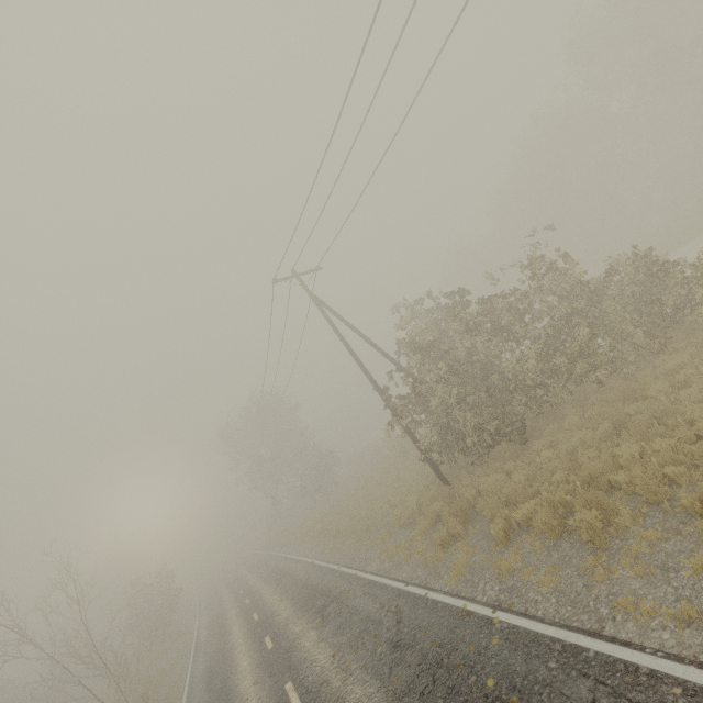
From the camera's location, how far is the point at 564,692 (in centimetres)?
456

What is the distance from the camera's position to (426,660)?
6715 millimetres

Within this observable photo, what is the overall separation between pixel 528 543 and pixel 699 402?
17.2 feet

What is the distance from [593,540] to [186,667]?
2284 cm

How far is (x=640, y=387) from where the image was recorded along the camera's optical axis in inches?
404

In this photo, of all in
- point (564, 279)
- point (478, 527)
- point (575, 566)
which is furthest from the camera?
point (564, 279)

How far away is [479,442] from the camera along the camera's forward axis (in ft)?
43.2

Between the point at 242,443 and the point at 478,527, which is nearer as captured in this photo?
the point at 478,527

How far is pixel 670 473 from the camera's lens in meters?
6.61

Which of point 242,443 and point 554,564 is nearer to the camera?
point 554,564

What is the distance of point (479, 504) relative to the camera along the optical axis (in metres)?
11.1

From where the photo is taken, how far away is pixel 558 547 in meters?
7.28

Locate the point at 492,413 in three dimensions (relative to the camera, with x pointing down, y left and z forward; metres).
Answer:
(2.28, -5.18, 12.90)

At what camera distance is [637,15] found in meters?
23.2

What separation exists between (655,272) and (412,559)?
40.2ft

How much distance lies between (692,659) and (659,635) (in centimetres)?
48

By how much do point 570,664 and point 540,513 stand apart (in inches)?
129

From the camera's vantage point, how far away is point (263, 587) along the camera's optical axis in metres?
21.8

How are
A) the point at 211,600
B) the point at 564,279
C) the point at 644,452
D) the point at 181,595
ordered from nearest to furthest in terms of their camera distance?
the point at 644,452
the point at 564,279
the point at 211,600
the point at 181,595

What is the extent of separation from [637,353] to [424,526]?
384 inches

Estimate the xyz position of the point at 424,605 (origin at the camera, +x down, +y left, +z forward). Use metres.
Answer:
(6.09, -1.75, 8.42)

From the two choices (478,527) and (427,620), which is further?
(478,527)

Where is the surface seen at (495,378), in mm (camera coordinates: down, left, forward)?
(1043, -5599, 13625)
